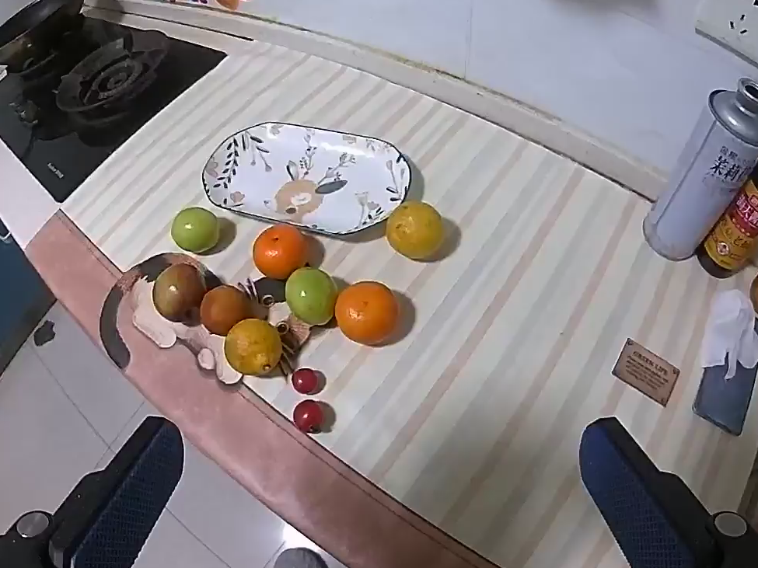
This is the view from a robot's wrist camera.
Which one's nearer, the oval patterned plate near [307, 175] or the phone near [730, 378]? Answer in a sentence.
Between the oval patterned plate near [307, 175] and the phone near [730, 378], the one more in the foreground is the phone.
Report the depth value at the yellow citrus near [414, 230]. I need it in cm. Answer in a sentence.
From the viewpoint of this photo, the yellow citrus near [414, 230] is 50.4 cm away.
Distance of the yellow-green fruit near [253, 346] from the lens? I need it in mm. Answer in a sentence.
The yellow-green fruit near [253, 346] has a depth from the camera of 456 mm.
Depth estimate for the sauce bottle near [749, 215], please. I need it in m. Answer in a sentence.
From where the picture was taken, the sauce bottle near [749, 215] is about 0.407 m away.
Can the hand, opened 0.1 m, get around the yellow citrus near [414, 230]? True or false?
true
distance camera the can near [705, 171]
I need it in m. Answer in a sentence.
The can near [705, 171] sits 0.400 m from the camera.
